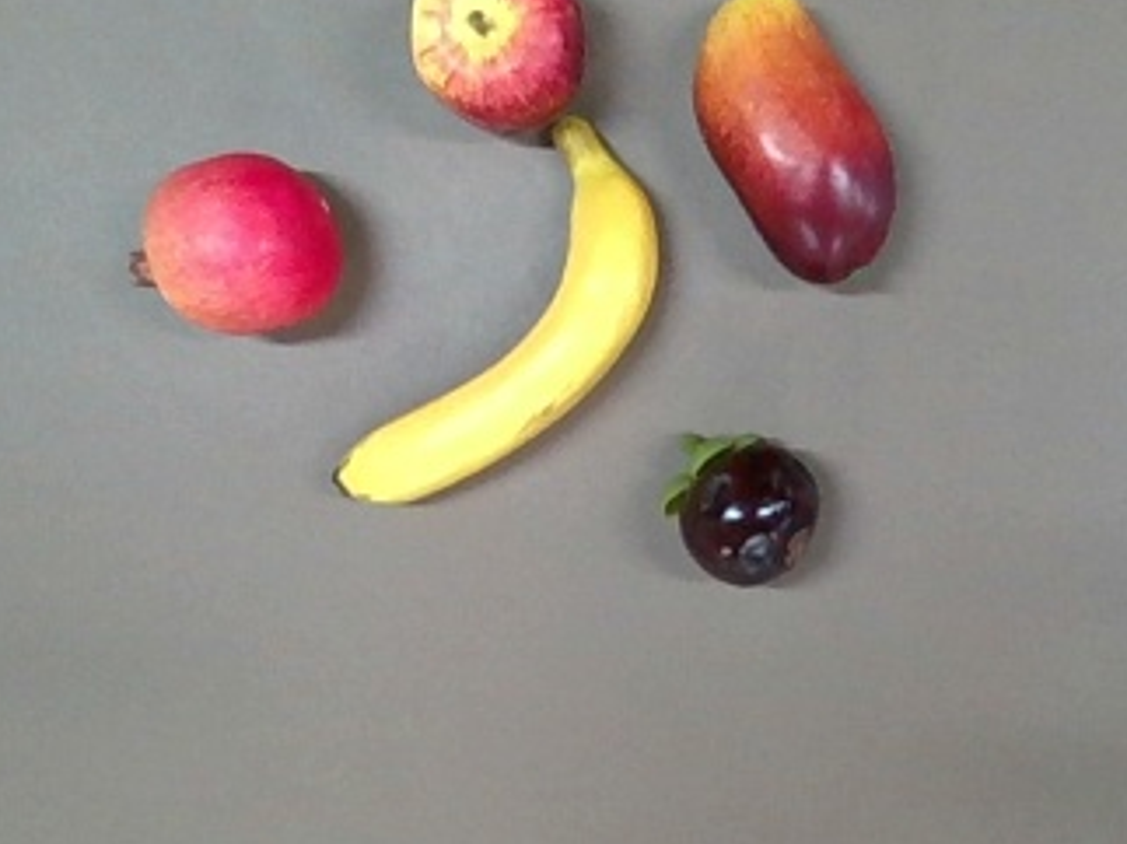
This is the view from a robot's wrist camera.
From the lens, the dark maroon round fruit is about 55.5 cm away.
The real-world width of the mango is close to 6.2 cm.
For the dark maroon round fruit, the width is 6.1 cm.
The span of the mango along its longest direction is 11.8 cm.
